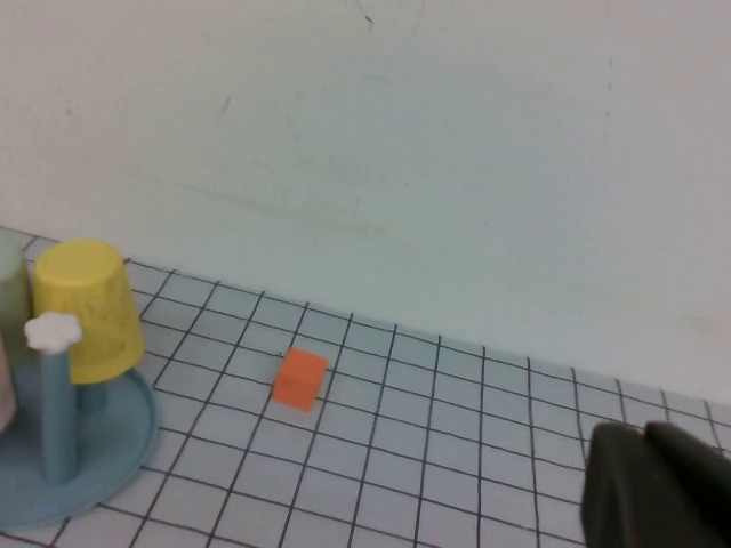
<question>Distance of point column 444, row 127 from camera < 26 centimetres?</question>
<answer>No.</answer>
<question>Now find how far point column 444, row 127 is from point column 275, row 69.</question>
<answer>Straight line: 15.8 centimetres.</answer>
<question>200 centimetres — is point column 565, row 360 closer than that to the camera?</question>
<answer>Yes.</answer>
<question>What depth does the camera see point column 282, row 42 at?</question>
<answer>Around 59.7 centimetres.</answer>
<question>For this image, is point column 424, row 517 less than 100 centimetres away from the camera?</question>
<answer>Yes.</answer>
